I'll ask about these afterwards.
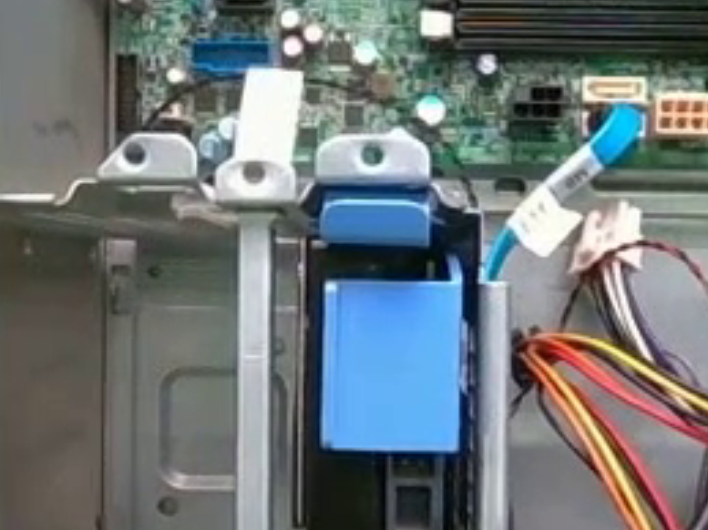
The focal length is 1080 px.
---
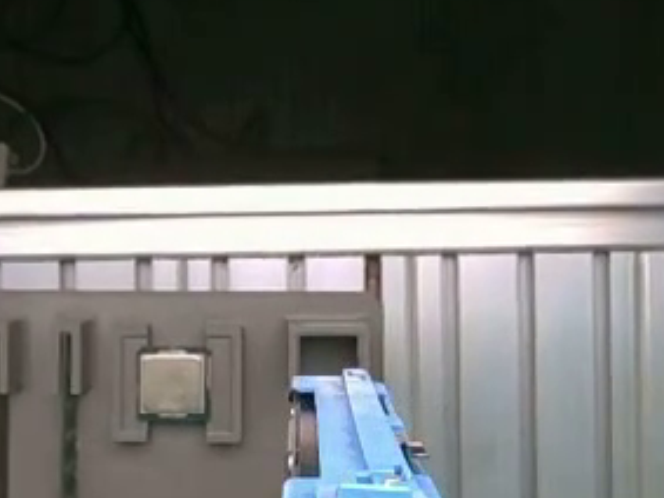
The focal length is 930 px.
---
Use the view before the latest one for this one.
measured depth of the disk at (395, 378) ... 16.4cm
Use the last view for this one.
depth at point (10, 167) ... 130.8cm
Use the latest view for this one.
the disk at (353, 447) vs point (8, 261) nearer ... the disk at (353, 447)
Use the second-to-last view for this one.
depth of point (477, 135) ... 30.3cm
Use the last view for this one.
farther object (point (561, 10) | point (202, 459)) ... point (561, 10)
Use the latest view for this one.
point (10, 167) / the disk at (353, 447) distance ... 124.1cm
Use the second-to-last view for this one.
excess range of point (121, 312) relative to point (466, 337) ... 15.1cm
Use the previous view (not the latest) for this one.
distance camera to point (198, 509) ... 31.8cm
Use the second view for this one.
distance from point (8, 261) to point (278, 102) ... 87.1cm
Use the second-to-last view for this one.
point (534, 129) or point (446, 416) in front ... point (446, 416)
